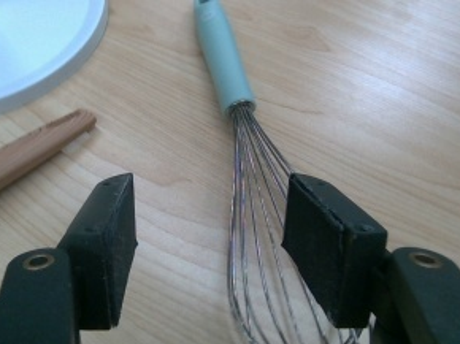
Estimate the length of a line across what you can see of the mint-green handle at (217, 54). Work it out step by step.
Real size: about 2.2 cm
Opposite edges: (205, 59), (237, 49)
Size in the image = sqrt((237 - 205)^2 + (59 - 49)^2) = 34 px
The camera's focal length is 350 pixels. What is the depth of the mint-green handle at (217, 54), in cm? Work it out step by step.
Depth = focal length * real size / size in the image = 350 * 2.2 / 34 = 22.6 cm
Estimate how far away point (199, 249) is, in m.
0.195
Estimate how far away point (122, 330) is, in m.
0.175
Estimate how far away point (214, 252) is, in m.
0.194
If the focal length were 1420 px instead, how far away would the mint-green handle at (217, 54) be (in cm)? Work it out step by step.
Depth = focal length * real size / size in the image = 1420 * 2.2 / 34 = 91.9 cm
